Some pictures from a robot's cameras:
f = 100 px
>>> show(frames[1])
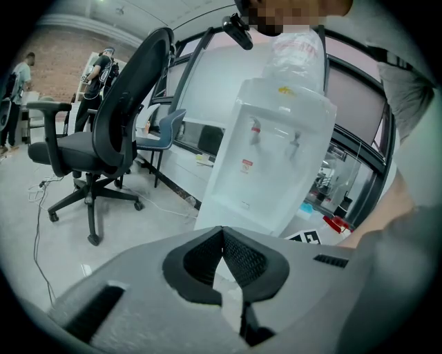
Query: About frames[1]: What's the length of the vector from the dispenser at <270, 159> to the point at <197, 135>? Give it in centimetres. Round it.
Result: Around 122 centimeters
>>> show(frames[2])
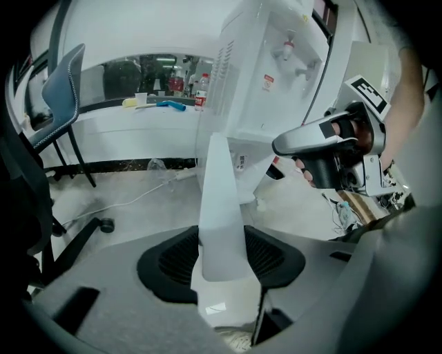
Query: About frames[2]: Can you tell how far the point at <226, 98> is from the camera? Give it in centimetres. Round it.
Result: Around 23 centimeters
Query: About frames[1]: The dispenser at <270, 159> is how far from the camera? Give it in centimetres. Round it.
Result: Around 29 centimeters
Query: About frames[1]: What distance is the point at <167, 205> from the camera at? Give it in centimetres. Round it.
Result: Around 81 centimeters
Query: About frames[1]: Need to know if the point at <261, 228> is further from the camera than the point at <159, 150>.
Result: No
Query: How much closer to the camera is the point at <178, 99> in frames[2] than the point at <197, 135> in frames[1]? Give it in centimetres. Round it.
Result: 69 centimeters
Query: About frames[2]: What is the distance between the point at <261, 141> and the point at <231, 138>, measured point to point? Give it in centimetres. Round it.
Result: Around 10 centimeters
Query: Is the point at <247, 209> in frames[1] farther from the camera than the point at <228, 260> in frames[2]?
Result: Yes
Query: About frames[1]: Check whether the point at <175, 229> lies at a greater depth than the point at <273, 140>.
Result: Yes
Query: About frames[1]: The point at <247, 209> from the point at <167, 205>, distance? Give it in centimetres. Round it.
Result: Around 73 centimeters
